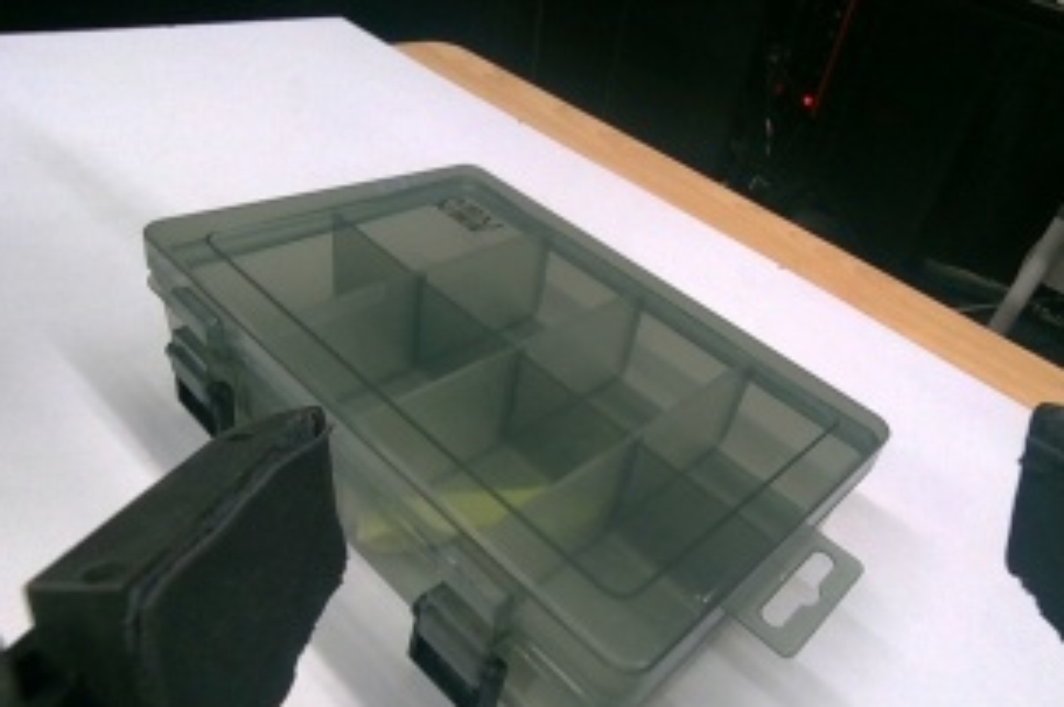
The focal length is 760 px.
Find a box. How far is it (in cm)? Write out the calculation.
Pixel: (600, 460)
Opposite edges: (147, 238), (800, 646)
Size in the image = √((800 − 147)² + (646 − 238)²) = 770 px
True size ≈ 21.3 cm
Distance = focal length × true size / size in the image = 760 × 21.3 / 770 = 21.0 cm
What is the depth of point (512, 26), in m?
1.406
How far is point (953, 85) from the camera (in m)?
1.500
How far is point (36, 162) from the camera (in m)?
0.335
